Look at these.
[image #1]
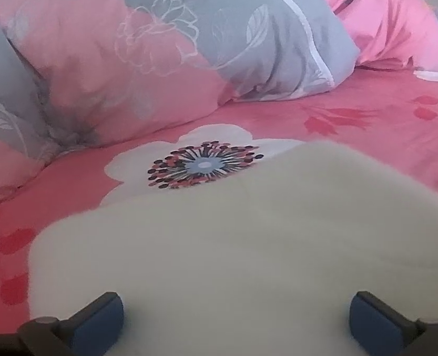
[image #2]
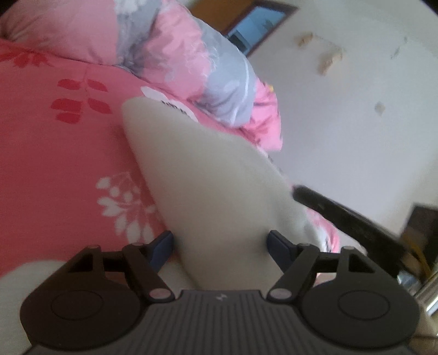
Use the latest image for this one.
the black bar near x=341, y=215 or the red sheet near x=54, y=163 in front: the red sheet
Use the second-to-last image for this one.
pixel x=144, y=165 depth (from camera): 484 mm
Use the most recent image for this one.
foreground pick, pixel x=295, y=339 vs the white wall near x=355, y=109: pixel x=295, y=339
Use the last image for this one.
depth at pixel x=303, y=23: 1530 mm
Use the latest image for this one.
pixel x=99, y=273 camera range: 67 mm
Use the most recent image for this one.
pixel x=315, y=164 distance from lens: 1482 mm
